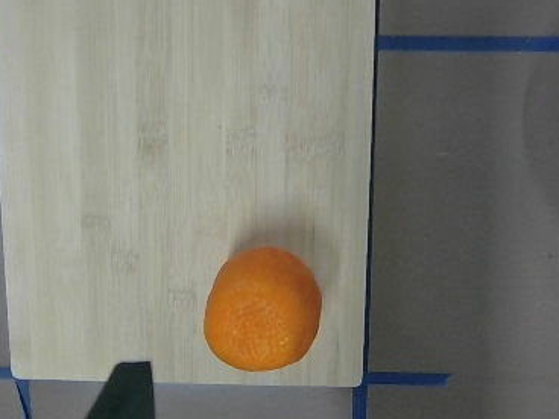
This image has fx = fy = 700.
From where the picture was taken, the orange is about 0.414 m away.
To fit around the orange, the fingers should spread 0.071 m.
